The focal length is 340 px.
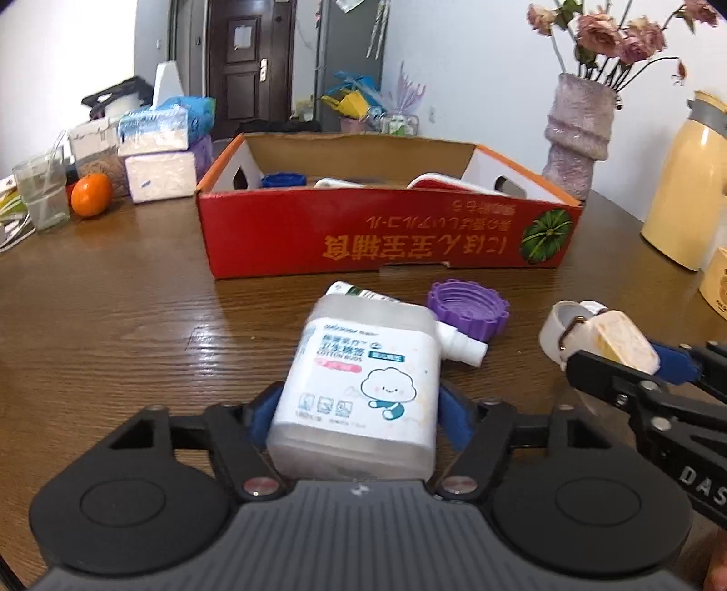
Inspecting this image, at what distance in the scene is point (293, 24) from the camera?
10.484 ft

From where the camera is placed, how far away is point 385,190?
0.221 m

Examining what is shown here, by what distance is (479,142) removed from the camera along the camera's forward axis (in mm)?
1301

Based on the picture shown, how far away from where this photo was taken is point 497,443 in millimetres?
74

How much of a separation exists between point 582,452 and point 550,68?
122.9cm

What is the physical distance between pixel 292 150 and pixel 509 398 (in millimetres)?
376

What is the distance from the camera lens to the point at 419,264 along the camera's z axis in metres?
0.280

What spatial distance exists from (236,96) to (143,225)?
14.782 ft

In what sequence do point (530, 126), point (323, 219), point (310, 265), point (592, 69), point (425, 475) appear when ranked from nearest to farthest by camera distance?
point (425, 475)
point (323, 219)
point (310, 265)
point (592, 69)
point (530, 126)

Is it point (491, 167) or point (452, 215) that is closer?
point (452, 215)

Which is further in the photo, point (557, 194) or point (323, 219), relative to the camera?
point (557, 194)

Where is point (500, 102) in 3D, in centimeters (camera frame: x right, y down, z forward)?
(55.3, -80.3, 110.5)

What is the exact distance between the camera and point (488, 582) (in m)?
0.034

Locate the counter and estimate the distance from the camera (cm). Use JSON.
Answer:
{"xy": [114, 318], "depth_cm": 20.0}

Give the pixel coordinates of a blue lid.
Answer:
[284,181]

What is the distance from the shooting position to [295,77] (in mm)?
3687

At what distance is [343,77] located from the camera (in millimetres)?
2199

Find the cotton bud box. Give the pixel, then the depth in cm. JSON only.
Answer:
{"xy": [364, 382], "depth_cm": 12.3}

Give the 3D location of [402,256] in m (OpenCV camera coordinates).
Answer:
(0.032, -0.037, 0.263)

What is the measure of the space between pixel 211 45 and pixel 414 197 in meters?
4.780
